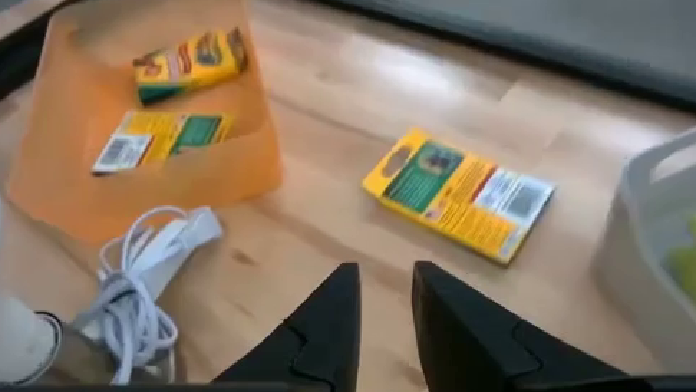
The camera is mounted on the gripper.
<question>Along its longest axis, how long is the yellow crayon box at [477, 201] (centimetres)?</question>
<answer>11.6 centimetres</answer>
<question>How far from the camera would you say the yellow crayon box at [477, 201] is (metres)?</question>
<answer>0.320 metres</answer>
